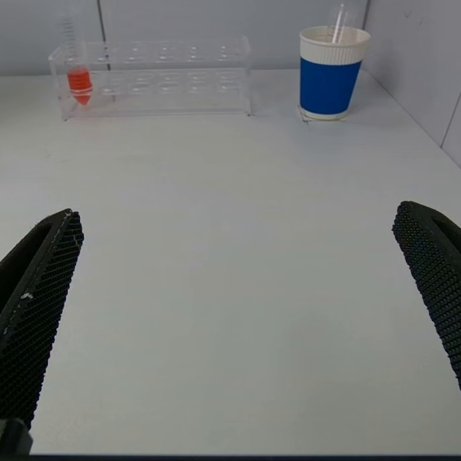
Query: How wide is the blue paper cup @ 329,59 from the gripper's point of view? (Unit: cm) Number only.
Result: 6.3
